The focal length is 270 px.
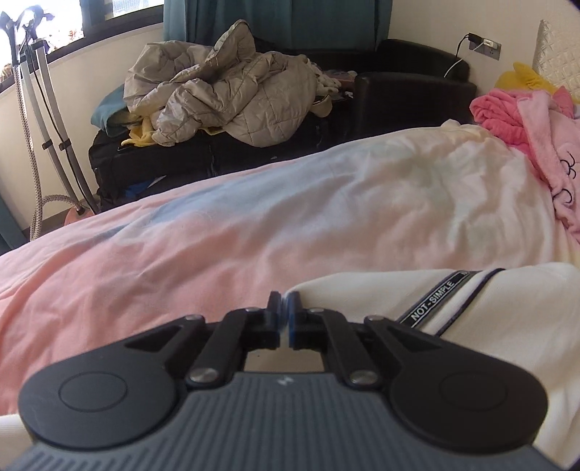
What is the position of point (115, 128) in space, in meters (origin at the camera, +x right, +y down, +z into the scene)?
(-0.610, -0.379, 0.791)

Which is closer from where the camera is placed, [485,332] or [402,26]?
[485,332]

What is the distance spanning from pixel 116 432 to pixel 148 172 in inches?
31.86

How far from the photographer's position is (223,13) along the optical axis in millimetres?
852

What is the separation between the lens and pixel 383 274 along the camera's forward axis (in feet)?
0.583

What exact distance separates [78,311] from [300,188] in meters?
0.219

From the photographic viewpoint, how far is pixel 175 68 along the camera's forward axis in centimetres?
75.5

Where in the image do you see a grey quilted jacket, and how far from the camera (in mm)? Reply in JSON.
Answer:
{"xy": [225, 98], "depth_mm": 702}

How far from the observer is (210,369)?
59 millimetres

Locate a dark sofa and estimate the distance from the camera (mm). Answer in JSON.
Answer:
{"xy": [417, 91], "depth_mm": 716}

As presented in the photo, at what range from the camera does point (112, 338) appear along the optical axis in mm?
149

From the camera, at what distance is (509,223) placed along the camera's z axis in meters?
0.241

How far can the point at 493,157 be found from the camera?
33.0 cm

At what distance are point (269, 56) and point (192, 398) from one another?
0.880 m

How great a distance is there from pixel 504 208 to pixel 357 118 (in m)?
0.620

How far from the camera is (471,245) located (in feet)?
0.741

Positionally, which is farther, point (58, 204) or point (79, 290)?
point (58, 204)

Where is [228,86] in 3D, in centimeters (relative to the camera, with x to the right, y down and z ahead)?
(-16.3, -43.3, 70.6)

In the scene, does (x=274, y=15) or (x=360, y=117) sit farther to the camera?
(x=274, y=15)

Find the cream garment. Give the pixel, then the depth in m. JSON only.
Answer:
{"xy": [471, 301], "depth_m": 0.144}
